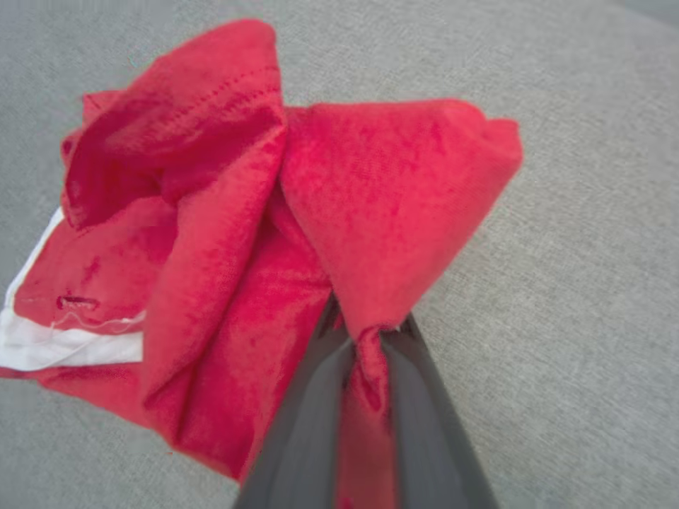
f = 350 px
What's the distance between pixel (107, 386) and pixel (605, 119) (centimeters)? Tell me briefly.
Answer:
I get 28.2 cm.
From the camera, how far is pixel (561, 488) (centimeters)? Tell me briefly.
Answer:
It's roughly 13.4 cm from the lens.
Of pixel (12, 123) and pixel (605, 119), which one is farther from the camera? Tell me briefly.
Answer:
Pixel (12, 123), by depth.
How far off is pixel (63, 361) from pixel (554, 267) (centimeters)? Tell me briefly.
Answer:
About 22.8 cm apart.
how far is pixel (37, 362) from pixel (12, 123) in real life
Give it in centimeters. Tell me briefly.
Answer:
Roughly 18.6 cm.
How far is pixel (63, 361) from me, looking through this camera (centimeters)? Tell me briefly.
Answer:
Its depth is about 15.7 cm.
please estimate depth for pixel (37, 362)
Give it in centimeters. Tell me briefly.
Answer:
About 15.6 cm from the camera.
